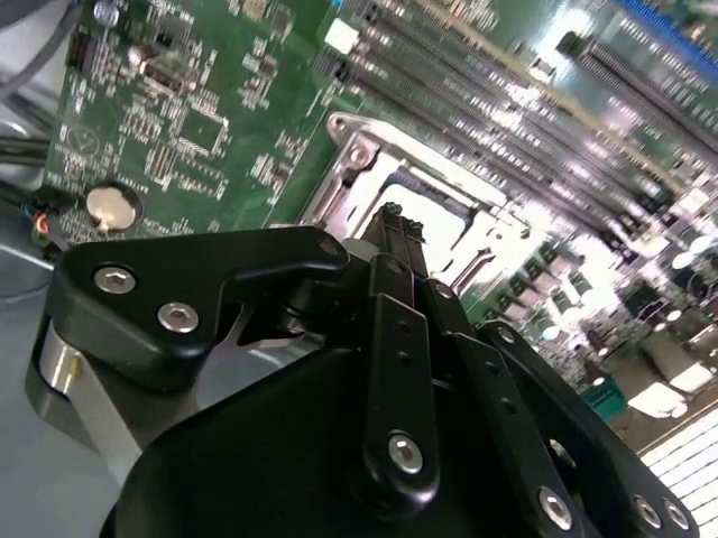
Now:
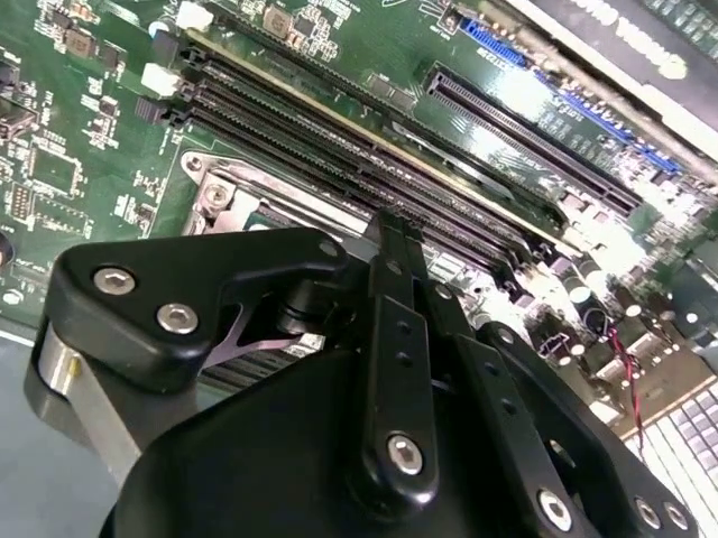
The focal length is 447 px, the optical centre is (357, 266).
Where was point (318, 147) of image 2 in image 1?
[461, 110]
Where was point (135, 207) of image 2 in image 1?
[271, 168]
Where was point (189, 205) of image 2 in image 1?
[326, 166]
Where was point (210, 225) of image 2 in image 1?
[345, 187]
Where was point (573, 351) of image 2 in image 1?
[669, 317]
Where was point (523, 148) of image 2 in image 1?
[650, 115]
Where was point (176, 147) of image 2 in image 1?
[324, 108]
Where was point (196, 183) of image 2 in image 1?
[337, 144]
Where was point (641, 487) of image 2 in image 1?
on the gripper
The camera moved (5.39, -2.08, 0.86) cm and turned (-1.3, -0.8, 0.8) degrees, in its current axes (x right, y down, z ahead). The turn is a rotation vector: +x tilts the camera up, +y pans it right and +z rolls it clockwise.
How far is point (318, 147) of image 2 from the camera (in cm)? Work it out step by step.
Match in image 1: (461, 110)
Lens distortion: small
With the camera's turn undone = (461, 110) rotated by (1.3, 0.8, -0.8) degrees = (466, 96)
Shift in x = 466 − 318 = 148 px
Pixels from centre = 466 − 357 = 109 px
Depth = (focal length × move right − pixels from centre × move ahead) / shift = (447 × 5.39 − 109 × 0.86) / 148 = (2409.33 − 93.74) / 148 = 2315.59 / 148 = 15.6 cm
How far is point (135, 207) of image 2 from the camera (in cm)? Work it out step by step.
Match in image 1: (271, 168)
Lens distortion: small
With the camera's turn undone = (271, 168) rotated by (1.3, 0.8, -0.8) degrees = (276, 159)
Shift in x = 276 − 135 = 141 px
Pixels from centre = 276 − 357 = -81 px
Depth = (focal length × move right − pixels from centre × move ahead) / shift = (447 × 5.39 − (-81) × 0.86) / 141 = (2409.33 − (-69.66)) / 141 = 2478.99 / 141 = 17.6 cm
